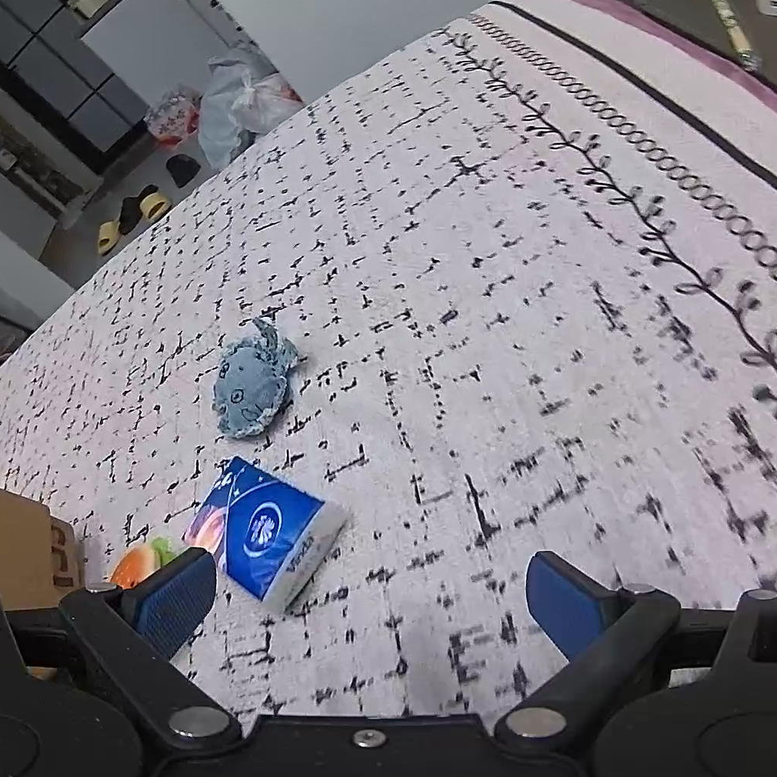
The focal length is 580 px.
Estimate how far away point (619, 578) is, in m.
0.170
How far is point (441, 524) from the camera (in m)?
0.220
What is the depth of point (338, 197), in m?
0.387
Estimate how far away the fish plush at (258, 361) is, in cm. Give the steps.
Actual size ~ 6.7 cm
Endpoints: (242, 438), (268, 318)
Size in pixels = sqrt((268 - 242)**2 + (438 - 318)**2) = 123 px
Distance from the camera = focal length * actual size / size in pixels = 580 * 6.7 / 123 = 31.6 cm
